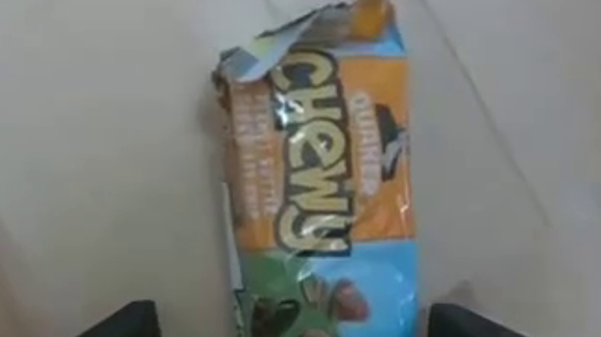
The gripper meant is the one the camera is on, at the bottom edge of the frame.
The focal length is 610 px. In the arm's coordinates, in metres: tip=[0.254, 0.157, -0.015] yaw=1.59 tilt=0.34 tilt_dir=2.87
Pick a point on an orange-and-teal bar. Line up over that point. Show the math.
Orange-and-teal bar: pixel (317, 239)
Spot straight below the gripper: (292, 327)
Offset right in the picture ≈ 0.002 m
Offset up in the picture ≈ 0.017 m
Picture right, in the arm's axes = (cos(yaw), sin(yaw)) = (cos(1.59), sin(1.59)) = (-0.019, 1.000)
Picture up, in the arm's axes = (-sin(yaw), cos(yaw)) = (-1.000, -0.019)
Move = offset right · picture right + offset up · picture up = 0.002 · (-0.019, 1.000) + 0.017 · (-1.000, -0.019) = (-0.017, 0.002) m
Target = tip + move = (0.254, 0.157) + (-0.017, 0.002) = (0.237, 0.159) m
Length of the move = √((-0.017)² + 0.002²) = 0.017 m
Already lined up (within 0.02 m)? 0.017 < 0.02, so yes
